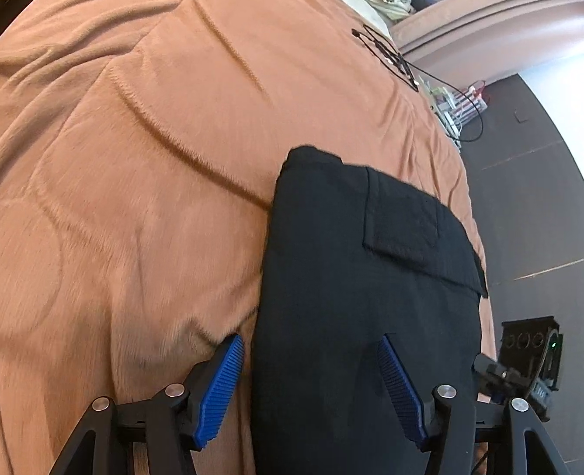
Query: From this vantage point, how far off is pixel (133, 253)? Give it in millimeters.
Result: Roughly 89 millimeters
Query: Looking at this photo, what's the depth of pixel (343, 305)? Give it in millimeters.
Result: Roughly 114 millimeters
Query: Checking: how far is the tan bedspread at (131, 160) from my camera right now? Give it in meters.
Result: Roughly 0.099 meters
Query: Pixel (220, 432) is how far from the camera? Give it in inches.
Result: Roughly 3.3 inches
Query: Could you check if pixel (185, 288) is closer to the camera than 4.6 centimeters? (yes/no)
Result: No
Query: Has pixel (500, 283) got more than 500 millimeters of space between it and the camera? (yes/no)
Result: Yes
